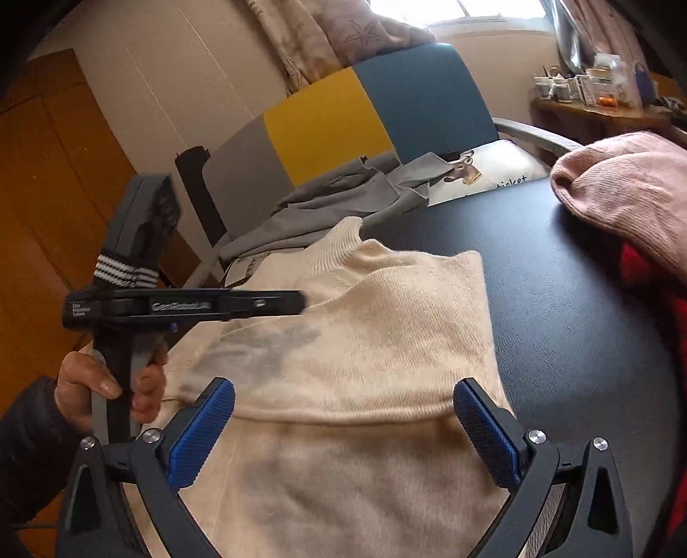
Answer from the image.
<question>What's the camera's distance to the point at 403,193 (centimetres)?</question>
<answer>58.8</answer>
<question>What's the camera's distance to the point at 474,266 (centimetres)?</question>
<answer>21.2</answer>
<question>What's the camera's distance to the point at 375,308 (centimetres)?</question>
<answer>23.6</answer>
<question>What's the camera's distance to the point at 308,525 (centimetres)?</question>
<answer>12.0</answer>
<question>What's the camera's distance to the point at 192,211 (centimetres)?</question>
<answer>126.1</answer>
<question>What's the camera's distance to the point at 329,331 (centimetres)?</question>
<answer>25.1</answer>
